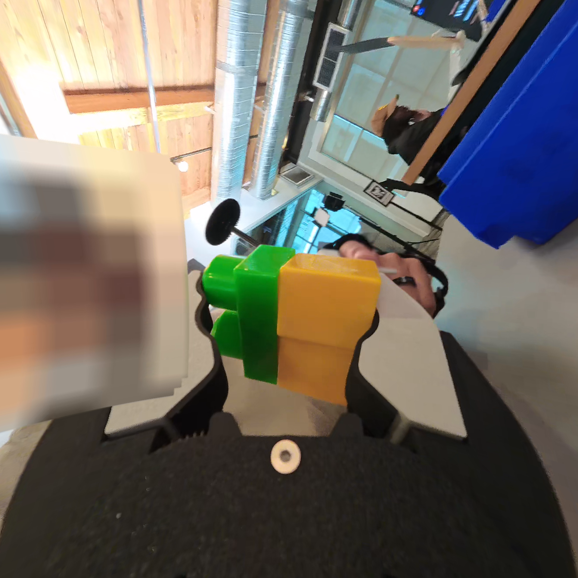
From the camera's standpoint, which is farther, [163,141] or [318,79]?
[318,79]

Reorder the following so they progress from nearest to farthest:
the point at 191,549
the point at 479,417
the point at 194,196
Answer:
the point at 191,549
the point at 479,417
the point at 194,196

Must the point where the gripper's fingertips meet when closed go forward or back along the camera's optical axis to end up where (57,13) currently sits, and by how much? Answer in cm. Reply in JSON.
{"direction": "forward", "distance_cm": 152.1}

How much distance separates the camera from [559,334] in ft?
0.52

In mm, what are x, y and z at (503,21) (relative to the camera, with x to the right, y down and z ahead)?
(393, -489, 443)

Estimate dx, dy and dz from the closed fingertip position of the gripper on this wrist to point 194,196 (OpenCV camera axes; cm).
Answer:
(-142.4, -139.7, 352.9)

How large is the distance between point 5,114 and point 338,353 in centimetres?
247.6

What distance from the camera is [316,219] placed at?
380.6 centimetres

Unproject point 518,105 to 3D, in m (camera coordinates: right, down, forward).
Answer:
(0.173, -0.138, 0.182)

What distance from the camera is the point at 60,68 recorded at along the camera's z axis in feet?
5.98

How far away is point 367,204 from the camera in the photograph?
491.4 centimetres

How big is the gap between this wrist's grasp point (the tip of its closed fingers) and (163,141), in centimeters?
347.6

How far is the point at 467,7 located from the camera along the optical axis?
241.7cm

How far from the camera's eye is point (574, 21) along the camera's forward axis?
0.891 ft

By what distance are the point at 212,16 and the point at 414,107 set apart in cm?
326.0

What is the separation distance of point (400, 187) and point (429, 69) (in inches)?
128.36

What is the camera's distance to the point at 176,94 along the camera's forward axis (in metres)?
2.55

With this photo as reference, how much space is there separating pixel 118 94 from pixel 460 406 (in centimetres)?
318.7

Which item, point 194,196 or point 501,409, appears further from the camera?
point 194,196

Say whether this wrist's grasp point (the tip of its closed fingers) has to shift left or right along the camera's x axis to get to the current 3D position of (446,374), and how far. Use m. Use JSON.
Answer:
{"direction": "right", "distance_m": 0.046}

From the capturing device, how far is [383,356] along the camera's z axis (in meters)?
0.08

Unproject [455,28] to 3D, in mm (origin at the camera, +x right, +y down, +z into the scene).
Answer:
(1749, -2732, 2546)

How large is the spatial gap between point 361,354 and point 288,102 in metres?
3.94

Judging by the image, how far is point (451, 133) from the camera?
56.3 cm

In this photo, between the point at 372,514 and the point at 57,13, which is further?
the point at 57,13

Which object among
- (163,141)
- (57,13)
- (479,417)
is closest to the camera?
(479,417)

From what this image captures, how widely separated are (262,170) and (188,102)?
4.386ft
